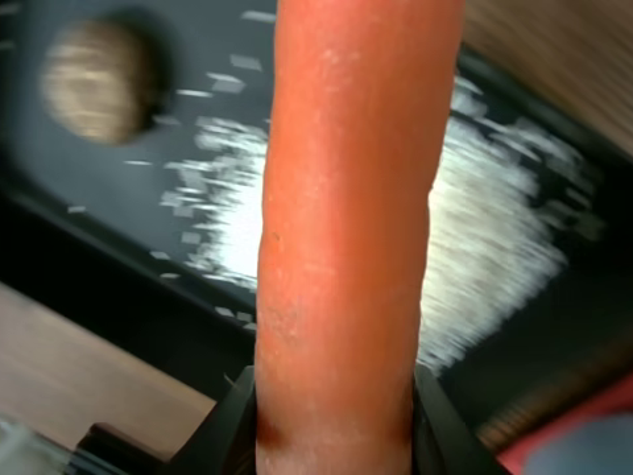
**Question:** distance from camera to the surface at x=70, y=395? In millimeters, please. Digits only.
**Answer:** 316

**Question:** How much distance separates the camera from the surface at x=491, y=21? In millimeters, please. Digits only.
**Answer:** 141

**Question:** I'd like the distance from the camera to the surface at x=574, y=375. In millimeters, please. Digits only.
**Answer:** 203

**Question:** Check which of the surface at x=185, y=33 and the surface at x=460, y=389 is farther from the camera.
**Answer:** surface at x=460, y=389

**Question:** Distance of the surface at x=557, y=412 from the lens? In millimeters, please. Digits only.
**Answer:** 216

